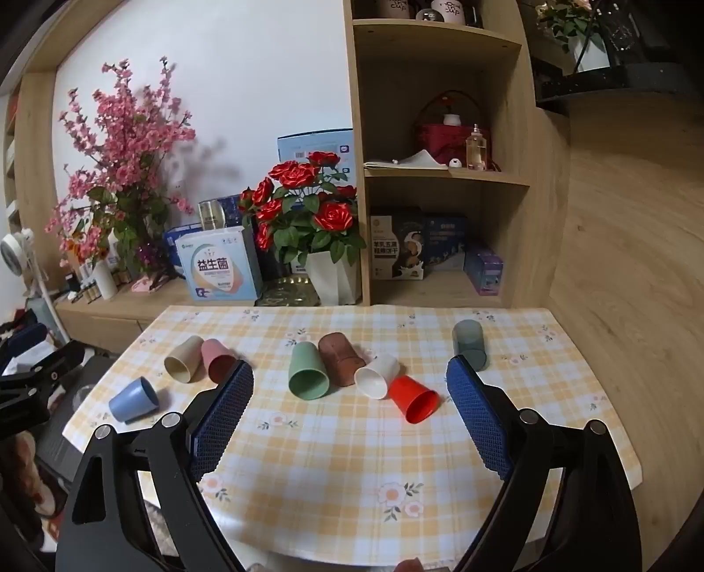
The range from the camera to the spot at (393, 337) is 60.9 centimeters.
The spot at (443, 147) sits 66.7 centimeters from the camera.
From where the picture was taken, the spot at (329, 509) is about 28.0 centimeters away.
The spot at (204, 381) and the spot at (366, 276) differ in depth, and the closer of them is the spot at (204, 381).
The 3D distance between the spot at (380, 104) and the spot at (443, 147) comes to 27.7 centimeters.
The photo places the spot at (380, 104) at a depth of 74.6 centimeters.
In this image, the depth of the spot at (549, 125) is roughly 42.6 centimeters.
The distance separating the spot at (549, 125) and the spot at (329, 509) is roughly 87.8 centimeters.
